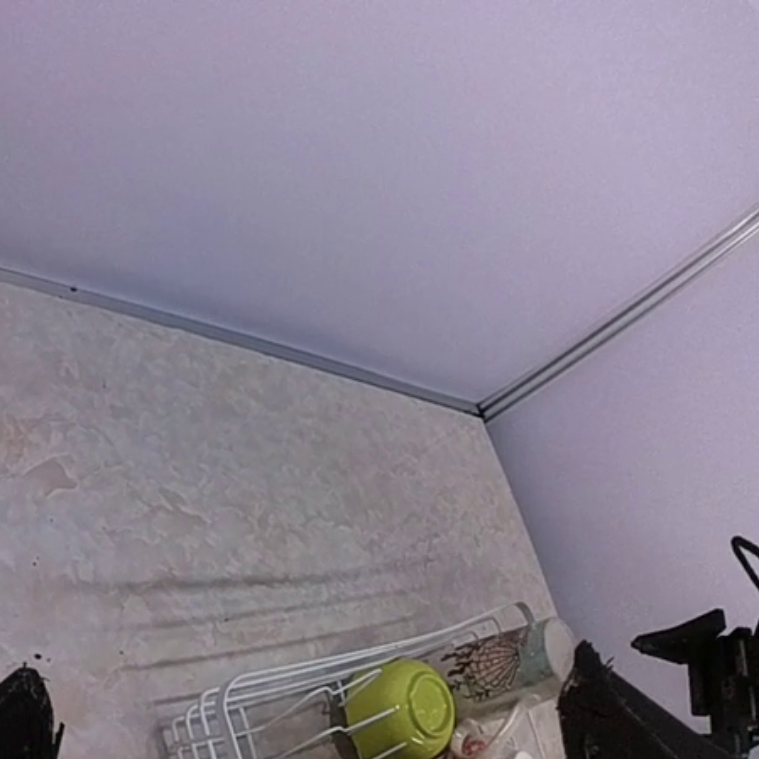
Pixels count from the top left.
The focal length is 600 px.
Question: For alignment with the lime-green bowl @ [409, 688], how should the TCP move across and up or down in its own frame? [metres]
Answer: right by 0.096; down by 0.331

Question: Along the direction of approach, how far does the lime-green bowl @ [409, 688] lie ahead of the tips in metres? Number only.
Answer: 0.248

